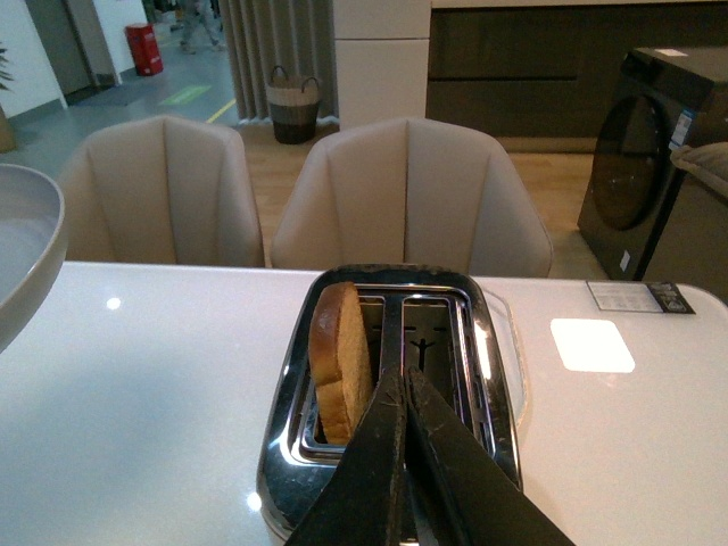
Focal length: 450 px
closer one (the surface at (x=248, y=226), the surface at (x=677, y=470)): the surface at (x=677, y=470)
closer one (the surface at (x=274, y=524), the surface at (x=625, y=511)): the surface at (x=274, y=524)
closer one (the surface at (x=600, y=362), the surface at (x=590, y=480)): the surface at (x=590, y=480)
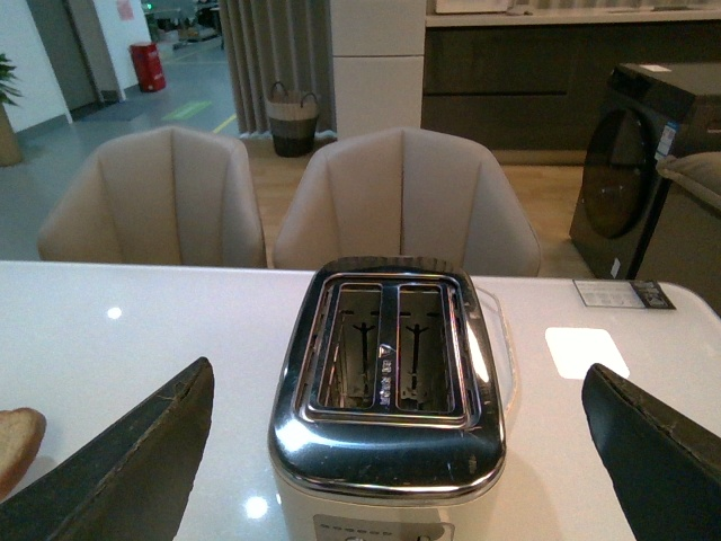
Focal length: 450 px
closer one (the surface at (x=376, y=426), the surface at (x=453, y=336)): the surface at (x=376, y=426)
closer one (the surface at (x=513, y=275), the surface at (x=73, y=505)): the surface at (x=73, y=505)
closer one (the surface at (x=688, y=377), the surface at (x=175, y=134)): the surface at (x=688, y=377)
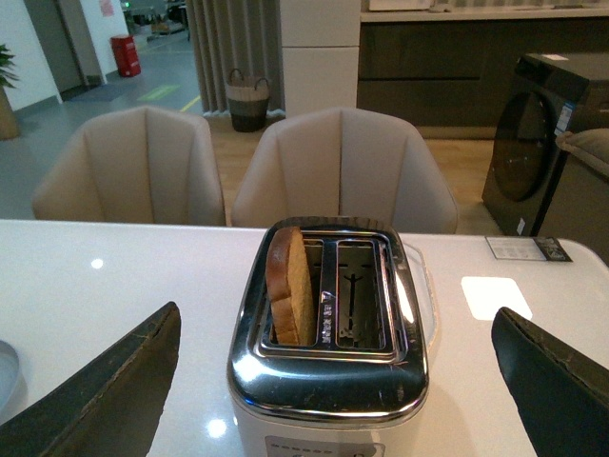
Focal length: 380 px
closer one (the surface at (x=372, y=364), the surface at (x=155, y=297)): the surface at (x=372, y=364)
closer one (the surface at (x=449, y=224), the surface at (x=21, y=283)): the surface at (x=21, y=283)
closer one (the surface at (x=234, y=218), the surface at (x=283, y=396)): the surface at (x=283, y=396)
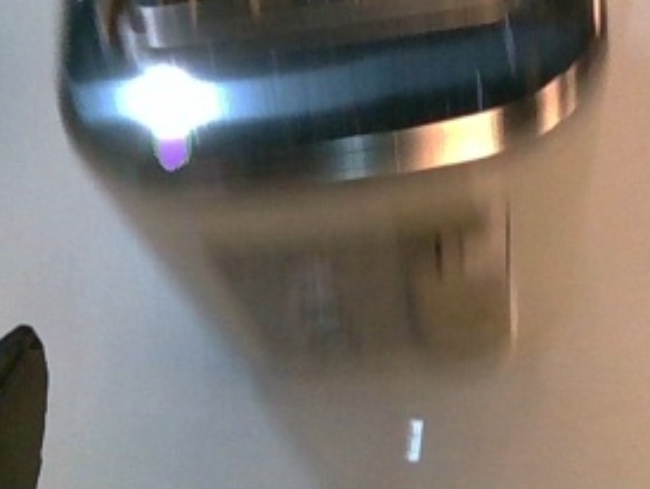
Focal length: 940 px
closer one (the surface at (x=126, y=114), the surface at (x=353, y=454)): the surface at (x=126, y=114)
closer one (the surface at (x=157, y=41), the surface at (x=379, y=324)): the surface at (x=157, y=41)
